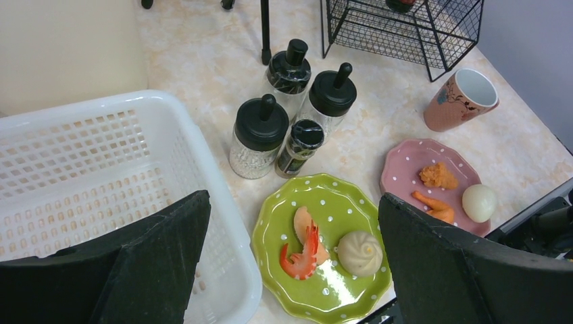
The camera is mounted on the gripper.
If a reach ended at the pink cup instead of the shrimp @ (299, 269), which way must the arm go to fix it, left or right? left
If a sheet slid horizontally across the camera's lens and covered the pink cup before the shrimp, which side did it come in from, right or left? right
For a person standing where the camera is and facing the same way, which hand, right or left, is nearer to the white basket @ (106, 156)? left
